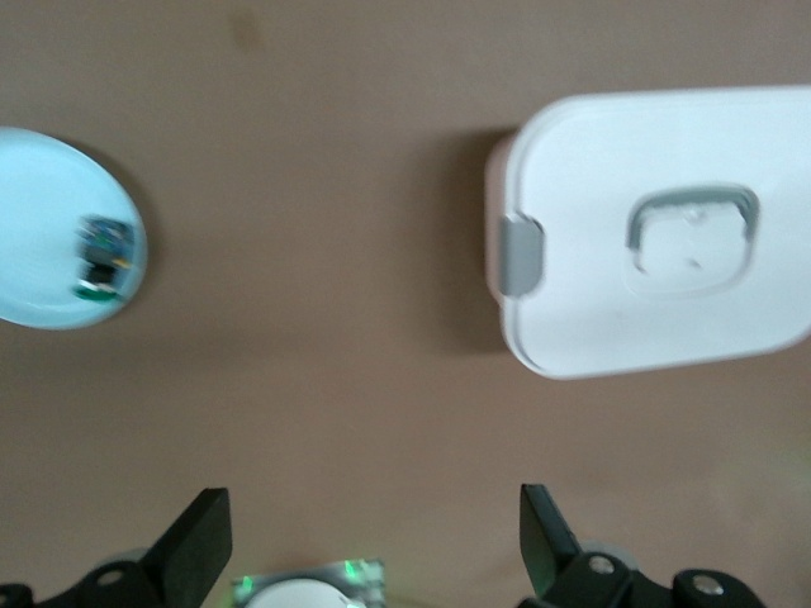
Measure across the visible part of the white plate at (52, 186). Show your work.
True size ~ 17.2 cm
Opposite edges: (73, 148), (73, 327)
Apparent size = 327 - 148 = 179 px
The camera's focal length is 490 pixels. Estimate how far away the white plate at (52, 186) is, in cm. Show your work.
Distance = focal length * true size / apparent size = 490 * 17.2 / 179 = 47.1 cm
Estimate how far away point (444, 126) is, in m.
0.50
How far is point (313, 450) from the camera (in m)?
0.59
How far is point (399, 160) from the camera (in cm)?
50.3
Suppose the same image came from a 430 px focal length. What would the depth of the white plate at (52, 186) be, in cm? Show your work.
Distance = focal length * true size / apparent size = 430 * 17.2 / 179 = 41.3 cm
